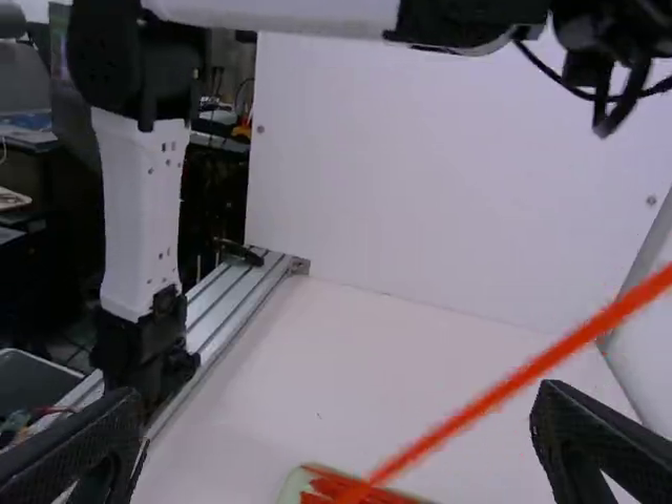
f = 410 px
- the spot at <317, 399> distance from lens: 59.2 cm.
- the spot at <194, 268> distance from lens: 191.8 cm.
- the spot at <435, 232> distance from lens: 82.0 cm.
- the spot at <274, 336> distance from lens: 70.7 cm.
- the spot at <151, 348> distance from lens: 42.1 cm.
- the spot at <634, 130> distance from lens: 68.0 cm.
